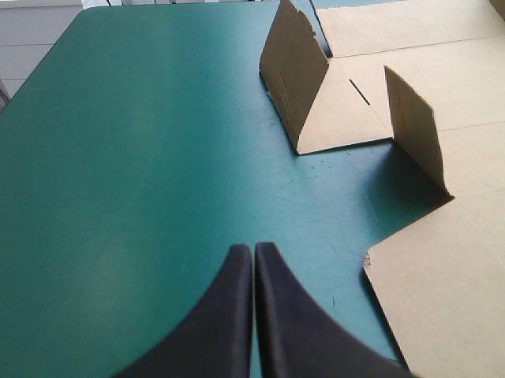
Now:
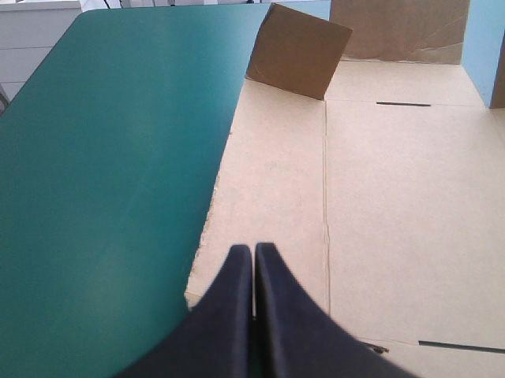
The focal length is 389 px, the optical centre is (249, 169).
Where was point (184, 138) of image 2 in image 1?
[185, 136]
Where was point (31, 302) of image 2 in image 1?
[30, 300]
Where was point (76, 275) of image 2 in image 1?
[76, 273]
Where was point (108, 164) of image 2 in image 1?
[108, 162]
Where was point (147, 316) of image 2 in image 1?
[147, 315]
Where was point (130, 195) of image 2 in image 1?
[131, 194]
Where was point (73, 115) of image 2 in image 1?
[74, 112]
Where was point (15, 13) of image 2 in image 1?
[16, 10]
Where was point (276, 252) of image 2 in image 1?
on the gripper
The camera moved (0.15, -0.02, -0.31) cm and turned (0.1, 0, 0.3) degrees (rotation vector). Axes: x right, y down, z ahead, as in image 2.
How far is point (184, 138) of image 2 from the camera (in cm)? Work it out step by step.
Match in image 1: (185, 136)
Lens distortion: small
Corrected for the turn = (185, 136) rotated by (-0.1, 0, -0.3) degrees = (185, 137)
Parallax in x = 185 - 184 = 1 px, too small to triangulate
Depth by eye ≈ 42.6 cm
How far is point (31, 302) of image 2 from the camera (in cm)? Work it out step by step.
Match in image 1: (30, 300)
Lens distortion: small
Corrected for the turn = (30, 300) rotated by (-0.1, 0, -0.3) degrees = (31, 302)
Parallax in x = 31 - 31 = 0 px, too small to triangulate
Depth by eye ≈ 29.5 cm
